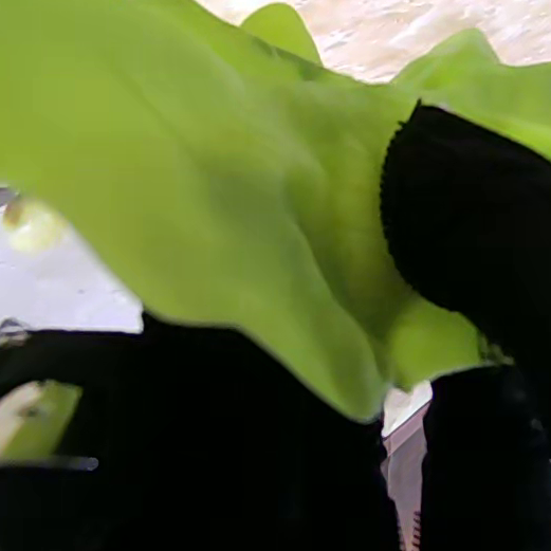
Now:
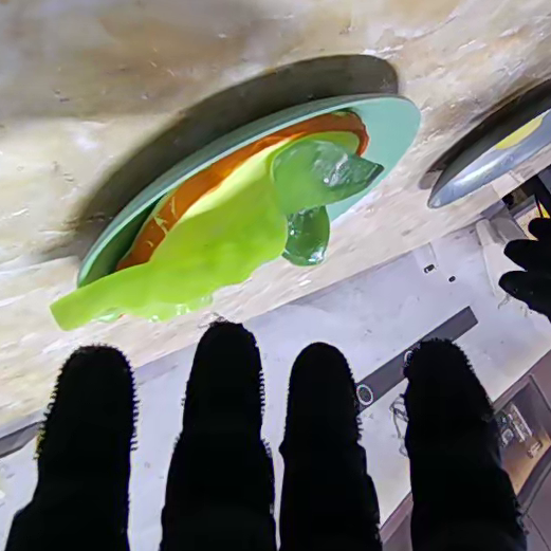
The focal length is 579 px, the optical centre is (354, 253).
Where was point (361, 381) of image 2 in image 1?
hidden
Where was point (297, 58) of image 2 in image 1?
out of view
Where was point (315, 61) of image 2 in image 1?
out of view
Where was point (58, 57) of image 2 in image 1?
out of view
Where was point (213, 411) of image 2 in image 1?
on the gripper
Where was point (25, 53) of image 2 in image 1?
out of view
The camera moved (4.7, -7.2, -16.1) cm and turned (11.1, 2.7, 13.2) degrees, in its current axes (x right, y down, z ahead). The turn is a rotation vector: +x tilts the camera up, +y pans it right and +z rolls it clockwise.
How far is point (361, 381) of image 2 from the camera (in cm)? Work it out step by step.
Same point in image 1: hidden, so can't triangulate
Estimated depth ≈ 81.7 cm
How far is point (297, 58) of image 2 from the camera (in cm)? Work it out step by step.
Same point in image 1: out of view, so can't triangulate
Estimated depth ≈ 21.5 cm
